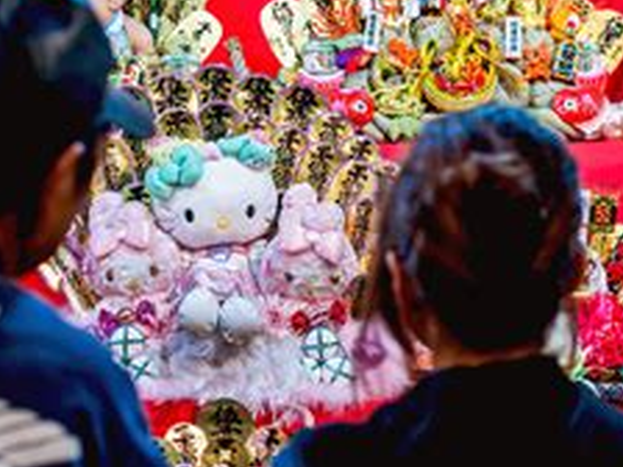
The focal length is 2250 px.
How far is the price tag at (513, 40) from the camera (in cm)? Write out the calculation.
Opposite edges: (513, 15), (512, 60)
True span ≈ 14.1 cm
Span in pixels = √((513 − 512)² + (60 − 15)²) = 45 px
Depth = focal length × true span ÷ span in pixels = 2250 × 14.1 ÷ 45 = 705.0 cm
